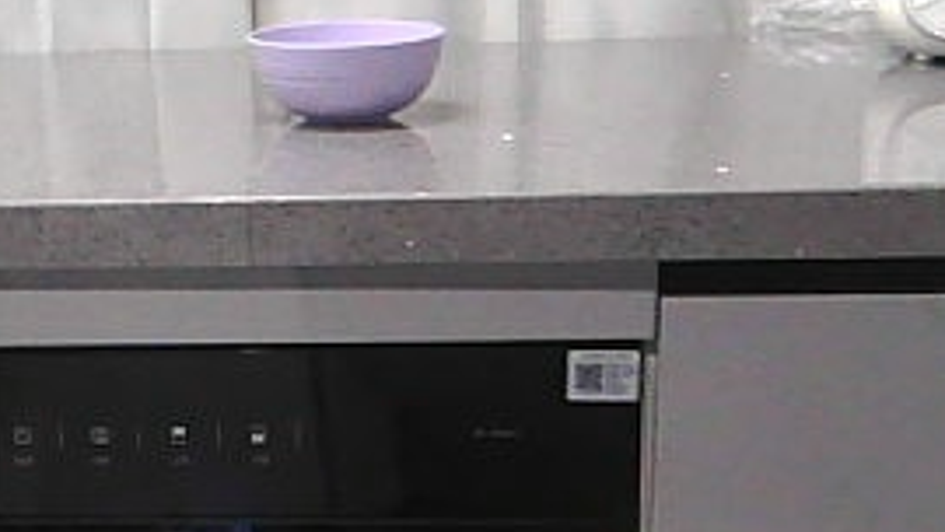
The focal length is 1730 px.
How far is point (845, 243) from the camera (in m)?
0.918
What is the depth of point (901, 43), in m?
1.298
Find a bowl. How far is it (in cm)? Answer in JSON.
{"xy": [337, 68], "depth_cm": 109.7}
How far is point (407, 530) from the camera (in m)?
1.012
